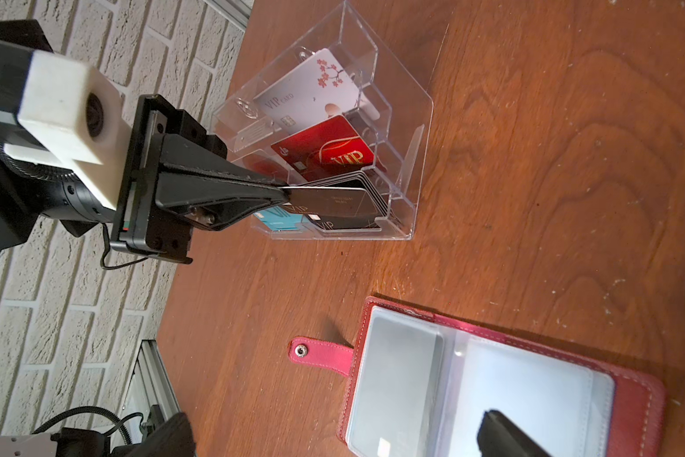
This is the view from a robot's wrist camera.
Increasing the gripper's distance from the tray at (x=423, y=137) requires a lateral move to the left.
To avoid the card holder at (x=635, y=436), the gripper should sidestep left.
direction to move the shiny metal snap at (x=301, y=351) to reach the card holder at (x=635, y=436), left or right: right
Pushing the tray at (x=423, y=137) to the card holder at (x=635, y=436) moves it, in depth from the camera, closer
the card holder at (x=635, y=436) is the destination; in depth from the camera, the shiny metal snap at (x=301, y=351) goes closer
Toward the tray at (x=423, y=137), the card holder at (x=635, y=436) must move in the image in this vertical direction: up.
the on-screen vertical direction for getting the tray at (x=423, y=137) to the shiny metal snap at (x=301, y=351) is down
